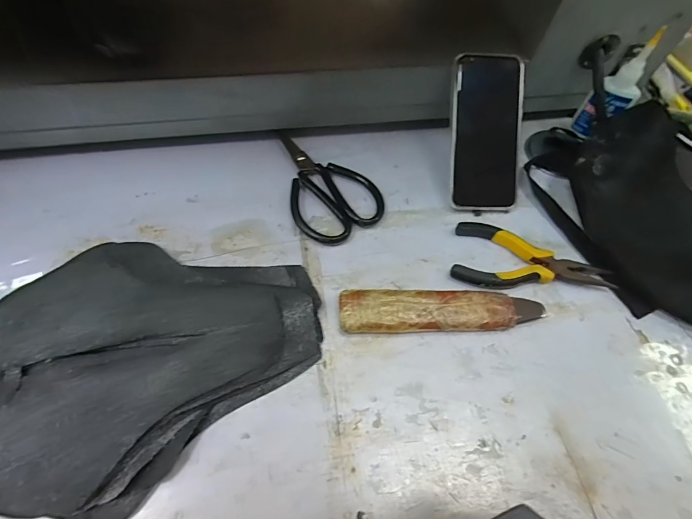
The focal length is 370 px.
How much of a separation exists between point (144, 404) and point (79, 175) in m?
0.288

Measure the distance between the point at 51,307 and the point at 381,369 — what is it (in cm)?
28.9

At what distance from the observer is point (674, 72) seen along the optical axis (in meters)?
0.500

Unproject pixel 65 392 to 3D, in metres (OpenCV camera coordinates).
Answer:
(-0.214, 0.101, 0.280)

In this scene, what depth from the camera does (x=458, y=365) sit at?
1.063 ft

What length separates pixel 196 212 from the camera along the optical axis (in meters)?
0.400

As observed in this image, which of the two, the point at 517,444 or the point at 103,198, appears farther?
the point at 103,198

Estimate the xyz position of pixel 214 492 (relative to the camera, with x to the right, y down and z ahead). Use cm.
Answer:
(-9.6, 17.0, 26.9)

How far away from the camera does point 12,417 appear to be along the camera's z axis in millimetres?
272

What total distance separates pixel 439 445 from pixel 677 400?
21.4cm

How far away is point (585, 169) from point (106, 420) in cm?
49.7

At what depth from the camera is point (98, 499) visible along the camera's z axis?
25.4 cm

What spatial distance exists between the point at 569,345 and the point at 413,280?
15.4 centimetres

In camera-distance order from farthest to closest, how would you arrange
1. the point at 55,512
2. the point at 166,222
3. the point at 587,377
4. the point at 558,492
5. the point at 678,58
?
the point at 678,58, the point at 166,222, the point at 587,377, the point at 558,492, the point at 55,512

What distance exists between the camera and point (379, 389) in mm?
311

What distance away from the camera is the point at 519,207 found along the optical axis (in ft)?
1.379

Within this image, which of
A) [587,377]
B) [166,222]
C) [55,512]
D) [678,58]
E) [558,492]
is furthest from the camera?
[678,58]

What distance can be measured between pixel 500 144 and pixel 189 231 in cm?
34.9

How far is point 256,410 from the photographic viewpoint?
298 mm

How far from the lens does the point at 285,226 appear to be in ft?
1.286

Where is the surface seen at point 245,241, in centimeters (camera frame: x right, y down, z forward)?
(-10.5, -1.9, 38.1)

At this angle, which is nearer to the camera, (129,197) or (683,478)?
(683,478)

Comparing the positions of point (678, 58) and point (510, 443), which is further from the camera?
point (678, 58)
